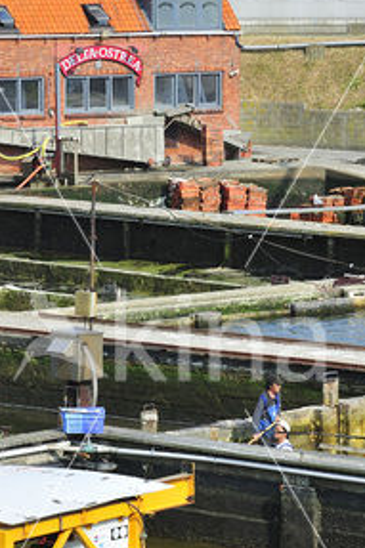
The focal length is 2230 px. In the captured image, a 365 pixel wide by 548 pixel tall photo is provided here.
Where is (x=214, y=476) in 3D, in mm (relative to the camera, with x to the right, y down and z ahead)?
(401, 2499, 27504)

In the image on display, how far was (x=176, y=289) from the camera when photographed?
1741 inches

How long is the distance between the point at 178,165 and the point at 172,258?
1161 cm

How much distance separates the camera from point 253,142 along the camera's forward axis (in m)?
74.2

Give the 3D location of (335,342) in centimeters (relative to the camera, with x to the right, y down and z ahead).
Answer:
(249, 112, 3637)

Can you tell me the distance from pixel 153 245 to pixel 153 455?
2627cm

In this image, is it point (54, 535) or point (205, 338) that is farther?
point (205, 338)

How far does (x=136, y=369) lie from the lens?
35.2 m

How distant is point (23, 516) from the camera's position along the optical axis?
50.5 ft

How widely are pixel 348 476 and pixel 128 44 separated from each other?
4261 cm

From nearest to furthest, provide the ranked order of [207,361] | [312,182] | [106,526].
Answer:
1. [106,526]
2. [207,361]
3. [312,182]

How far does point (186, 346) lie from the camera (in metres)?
34.8

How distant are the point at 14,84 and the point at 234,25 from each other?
8902 mm

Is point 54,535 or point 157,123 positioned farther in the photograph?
point 157,123

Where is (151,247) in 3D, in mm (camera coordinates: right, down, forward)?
(-729, -637, 53288)

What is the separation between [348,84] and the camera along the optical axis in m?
79.1

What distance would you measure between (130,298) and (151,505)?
27.7 meters

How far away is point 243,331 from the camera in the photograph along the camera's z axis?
37.8m

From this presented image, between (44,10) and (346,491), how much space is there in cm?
4234

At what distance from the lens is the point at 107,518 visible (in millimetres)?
16281

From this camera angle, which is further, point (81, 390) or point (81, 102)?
point (81, 102)

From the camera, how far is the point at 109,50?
6596 centimetres

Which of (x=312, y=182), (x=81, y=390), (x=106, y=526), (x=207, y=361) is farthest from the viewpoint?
(x=312, y=182)
